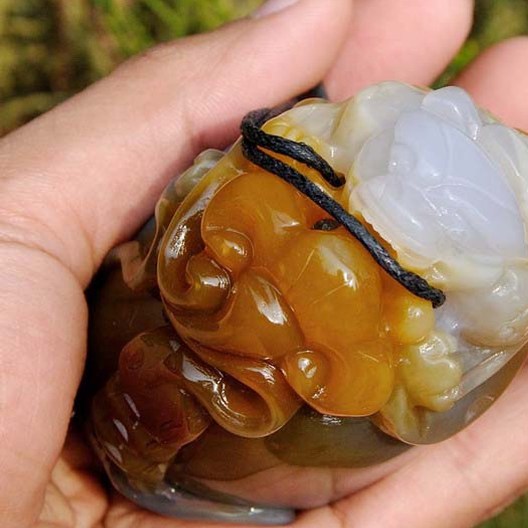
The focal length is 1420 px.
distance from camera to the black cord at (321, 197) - 164 millimetres
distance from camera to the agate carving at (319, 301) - 162 millimetres
